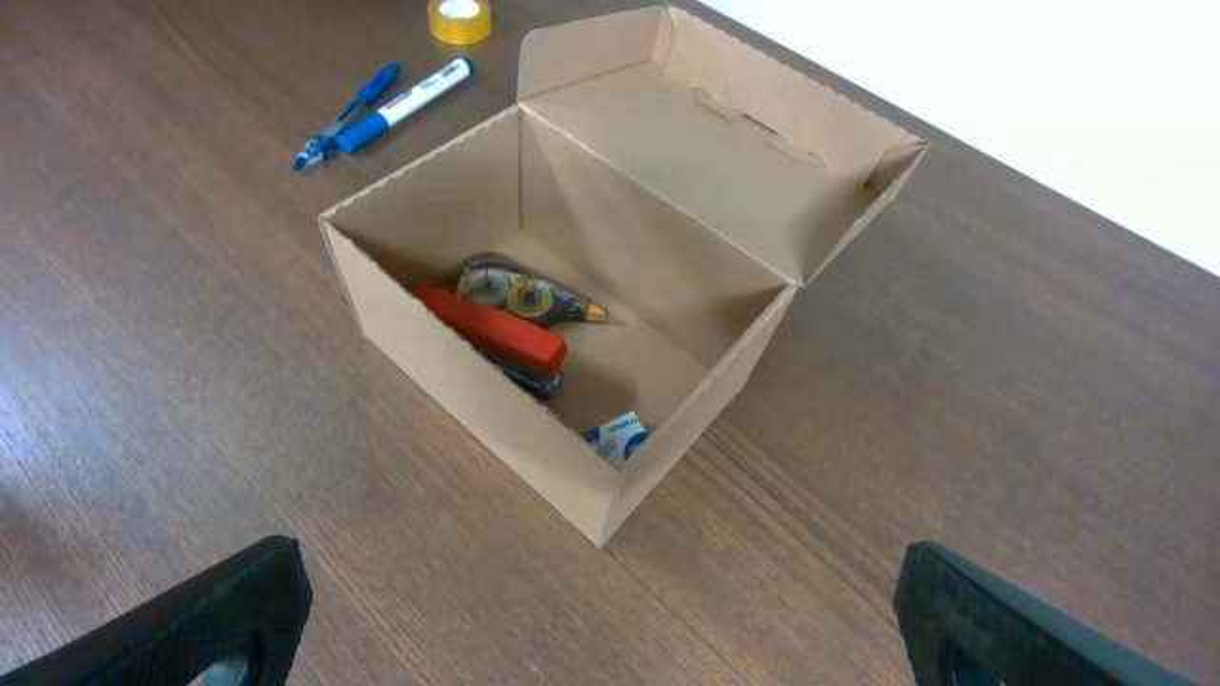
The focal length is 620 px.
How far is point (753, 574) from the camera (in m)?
0.318
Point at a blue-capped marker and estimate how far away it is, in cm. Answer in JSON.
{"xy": [429, 88], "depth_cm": 49.4}
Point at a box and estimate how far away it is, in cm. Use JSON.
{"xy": [675, 178], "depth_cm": 34.0}
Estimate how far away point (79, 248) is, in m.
0.393
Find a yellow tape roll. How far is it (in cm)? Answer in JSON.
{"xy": [450, 31], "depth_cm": 54.8}
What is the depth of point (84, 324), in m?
0.362
